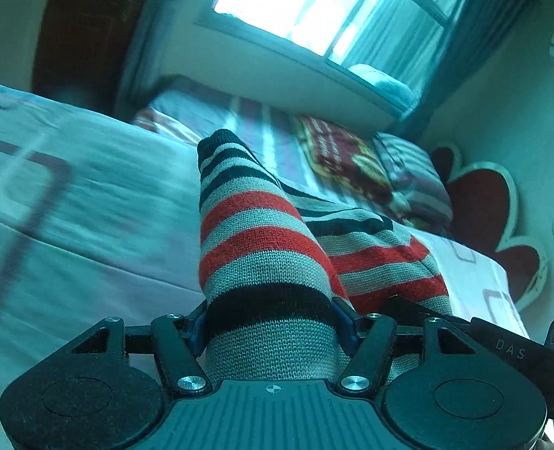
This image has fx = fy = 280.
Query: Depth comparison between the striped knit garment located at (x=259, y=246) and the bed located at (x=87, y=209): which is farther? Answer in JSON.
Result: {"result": "bed"}
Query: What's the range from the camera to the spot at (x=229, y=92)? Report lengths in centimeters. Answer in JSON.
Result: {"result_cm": 166.7}
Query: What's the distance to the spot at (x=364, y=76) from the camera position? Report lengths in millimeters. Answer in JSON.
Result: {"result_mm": 2084}
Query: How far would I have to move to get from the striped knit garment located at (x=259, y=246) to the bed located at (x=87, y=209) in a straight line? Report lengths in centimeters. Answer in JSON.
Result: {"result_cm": 24.6}
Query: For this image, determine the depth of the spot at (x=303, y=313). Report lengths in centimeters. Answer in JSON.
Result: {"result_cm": 11.0}
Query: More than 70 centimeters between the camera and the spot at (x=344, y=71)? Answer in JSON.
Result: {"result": true}
